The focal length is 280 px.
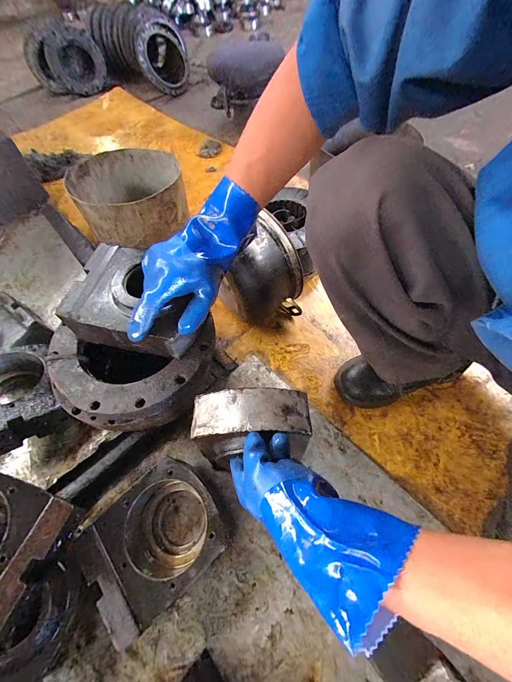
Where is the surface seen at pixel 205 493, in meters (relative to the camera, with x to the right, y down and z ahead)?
(-0.075, 0.229, 0.422)

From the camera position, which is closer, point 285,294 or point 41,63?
point 285,294

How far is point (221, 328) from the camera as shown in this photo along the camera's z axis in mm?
676

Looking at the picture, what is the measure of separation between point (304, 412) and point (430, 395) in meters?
0.342

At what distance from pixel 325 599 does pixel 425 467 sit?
1.259 ft

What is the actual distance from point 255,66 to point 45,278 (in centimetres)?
156.4

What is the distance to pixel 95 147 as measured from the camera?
4.345 feet

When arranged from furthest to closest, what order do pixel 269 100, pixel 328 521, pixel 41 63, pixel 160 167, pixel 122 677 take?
pixel 41 63
pixel 160 167
pixel 122 677
pixel 269 100
pixel 328 521

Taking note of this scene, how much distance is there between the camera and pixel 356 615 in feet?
0.641

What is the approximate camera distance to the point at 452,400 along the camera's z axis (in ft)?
1.836

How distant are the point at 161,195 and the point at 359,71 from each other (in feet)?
1.782

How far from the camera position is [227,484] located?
0.506 metres

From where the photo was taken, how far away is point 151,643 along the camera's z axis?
1.331 ft

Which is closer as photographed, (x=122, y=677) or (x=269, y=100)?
(x=269, y=100)

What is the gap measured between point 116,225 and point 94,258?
30.6cm

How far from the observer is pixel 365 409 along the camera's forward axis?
553 mm

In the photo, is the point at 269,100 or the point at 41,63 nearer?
the point at 269,100

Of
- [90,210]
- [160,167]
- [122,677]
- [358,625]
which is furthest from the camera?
[160,167]

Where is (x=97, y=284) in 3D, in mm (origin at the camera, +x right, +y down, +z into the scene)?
(-232, -83, 412)

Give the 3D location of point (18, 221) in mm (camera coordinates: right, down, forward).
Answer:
(-750, -378, 890)

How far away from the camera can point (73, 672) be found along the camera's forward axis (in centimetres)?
39.8

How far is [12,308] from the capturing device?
2.042 feet

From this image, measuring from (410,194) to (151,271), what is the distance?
30.2 cm
